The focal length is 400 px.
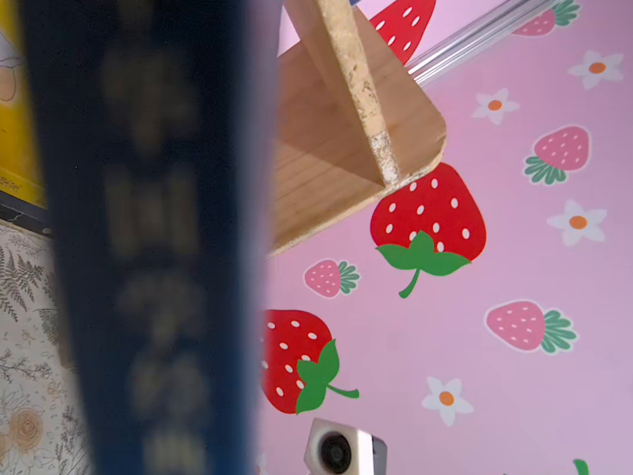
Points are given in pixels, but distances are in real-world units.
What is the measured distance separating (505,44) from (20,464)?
0.922m

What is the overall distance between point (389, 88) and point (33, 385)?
1.549ft

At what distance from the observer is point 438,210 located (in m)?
0.753

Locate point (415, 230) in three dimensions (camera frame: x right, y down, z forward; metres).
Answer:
(0.153, -0.013, 0.754)

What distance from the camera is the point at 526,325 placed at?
68.5 centimetres

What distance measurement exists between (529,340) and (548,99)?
356mm

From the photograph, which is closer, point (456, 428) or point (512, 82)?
point (456, 428)

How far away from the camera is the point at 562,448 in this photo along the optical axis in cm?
64.2

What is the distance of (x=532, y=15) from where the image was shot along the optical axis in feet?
2.603

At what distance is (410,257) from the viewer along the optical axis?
2.446ft

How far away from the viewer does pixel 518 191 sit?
0.730m

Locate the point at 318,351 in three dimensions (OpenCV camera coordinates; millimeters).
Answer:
(-8, 189, 746)

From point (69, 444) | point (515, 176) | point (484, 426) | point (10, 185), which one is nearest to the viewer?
point (10, 185)

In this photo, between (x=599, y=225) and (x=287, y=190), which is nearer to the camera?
(x=287, y=190)

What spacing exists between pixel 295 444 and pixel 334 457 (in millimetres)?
506

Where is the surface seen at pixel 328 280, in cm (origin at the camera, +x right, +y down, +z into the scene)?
(1.1, 7.3, 77.1)

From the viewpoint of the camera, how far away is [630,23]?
0.752 metres

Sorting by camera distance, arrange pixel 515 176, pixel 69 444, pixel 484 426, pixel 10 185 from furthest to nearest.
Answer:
1. pixel 515 176
2. pixel 484 426
3. pixel 69 444
4. pixel 10 185

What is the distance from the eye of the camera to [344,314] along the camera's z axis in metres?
0.749

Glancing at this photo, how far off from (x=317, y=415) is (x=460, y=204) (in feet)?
1.337

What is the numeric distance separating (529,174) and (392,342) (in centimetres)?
32.3

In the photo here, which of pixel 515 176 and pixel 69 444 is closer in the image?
pixel 69 444

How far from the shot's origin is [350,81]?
0.243 meters
